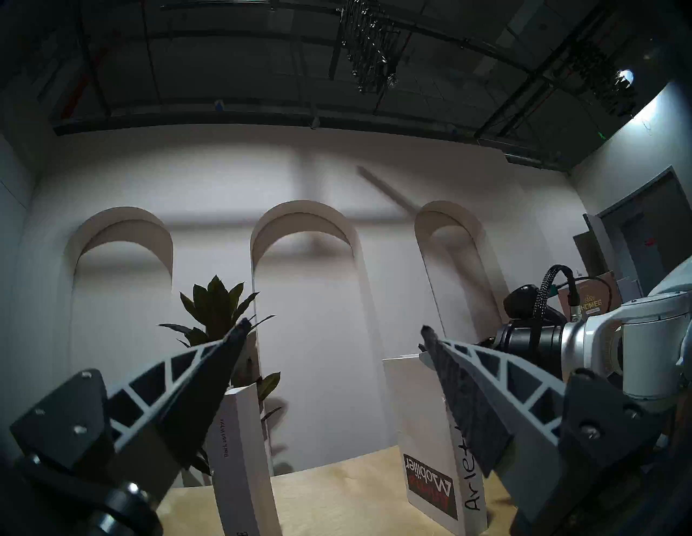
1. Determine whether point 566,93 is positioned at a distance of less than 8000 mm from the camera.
Yes
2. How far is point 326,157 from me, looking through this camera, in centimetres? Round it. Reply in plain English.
In this image, the depth of point 326,157 is roughly 221 cm.
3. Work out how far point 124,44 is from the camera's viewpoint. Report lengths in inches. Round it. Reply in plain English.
Seen from the camera, point 124,44 lies at a depth of 93 in.
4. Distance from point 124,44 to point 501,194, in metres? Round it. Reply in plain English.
The Euclidean distance from point 501,194 to point 124,44 measures 4.82 m.
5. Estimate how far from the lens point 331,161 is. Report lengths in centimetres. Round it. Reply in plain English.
The estimated depth of point 331,161 from the camera is 220 cm.
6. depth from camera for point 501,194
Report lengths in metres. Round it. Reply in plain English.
From the lens, point 501,194 is about 2.63 m away.
